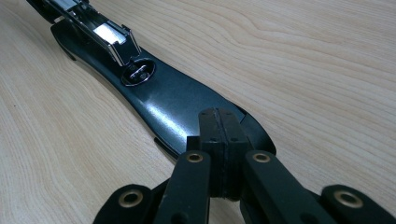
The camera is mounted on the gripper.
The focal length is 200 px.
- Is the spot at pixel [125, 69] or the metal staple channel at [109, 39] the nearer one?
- The metal staple channel at [109, 39] is closer.
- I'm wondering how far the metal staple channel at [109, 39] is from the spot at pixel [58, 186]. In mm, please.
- Close to 100 mm.
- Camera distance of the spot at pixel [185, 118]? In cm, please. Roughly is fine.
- The camera is 13 cm from the spot at pixel [185, 118].
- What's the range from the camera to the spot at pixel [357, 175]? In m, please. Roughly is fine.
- The depth is 0.11 m.
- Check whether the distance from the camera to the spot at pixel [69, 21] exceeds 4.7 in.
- yes
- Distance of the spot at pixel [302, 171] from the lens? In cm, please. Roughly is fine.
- Depth: 11 cm.
